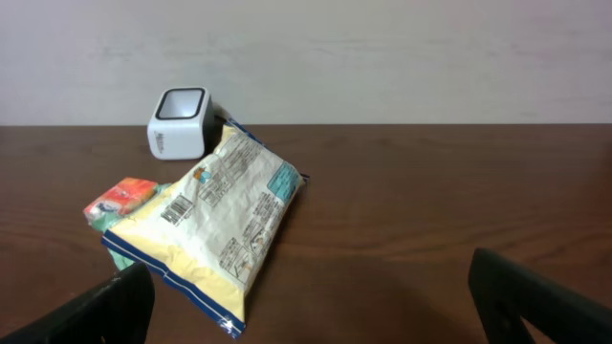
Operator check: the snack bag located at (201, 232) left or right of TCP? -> Hmm, left.
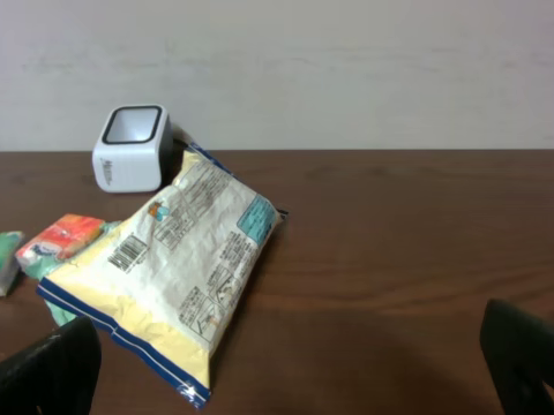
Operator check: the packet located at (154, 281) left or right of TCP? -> Hmm, left.
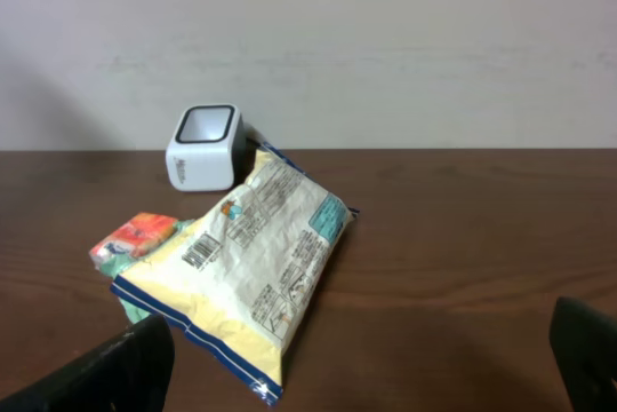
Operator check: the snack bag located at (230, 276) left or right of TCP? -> Hmm, left.
